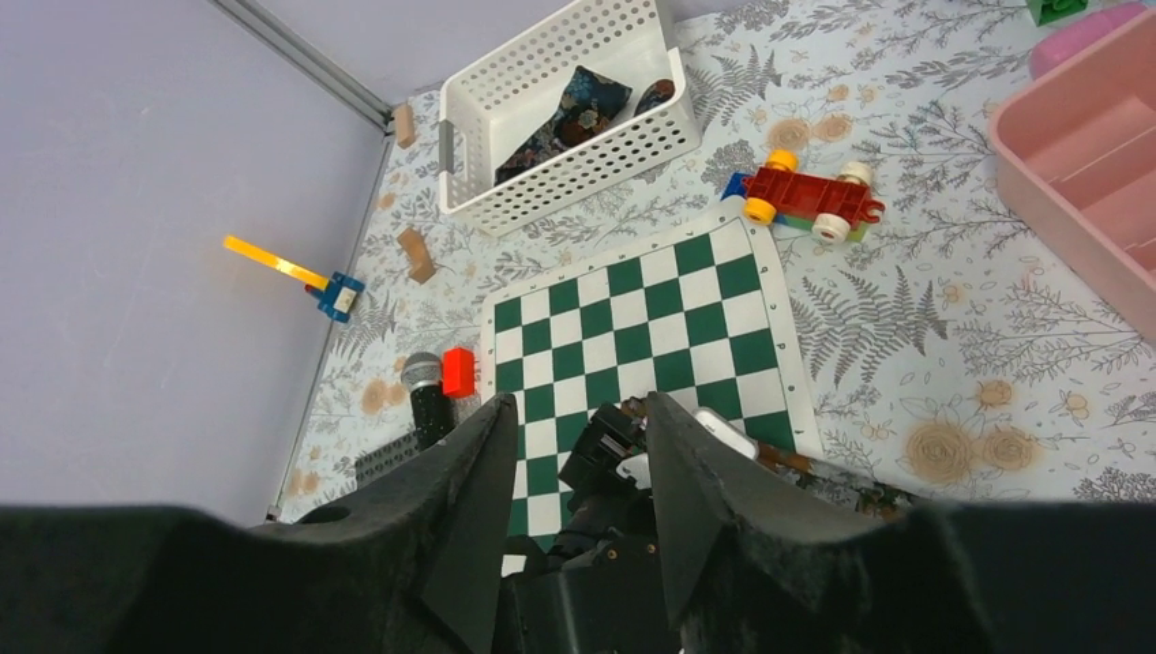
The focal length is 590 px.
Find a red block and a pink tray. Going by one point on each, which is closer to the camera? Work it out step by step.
Red block: at (460, 372), depth: about 64.8 cm
Pink tray: at (1092, 150), depth: about 42.3 cm
Compare the depths: 42.3 < 64.8
Closer to the camera: pink tray
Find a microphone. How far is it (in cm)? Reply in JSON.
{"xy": [426, 388], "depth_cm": 64.5}
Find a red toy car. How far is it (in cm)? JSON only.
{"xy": [811, 198], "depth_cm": 49.5}
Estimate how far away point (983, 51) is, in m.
0.49
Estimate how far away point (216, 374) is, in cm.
77.6
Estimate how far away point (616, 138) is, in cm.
57.6
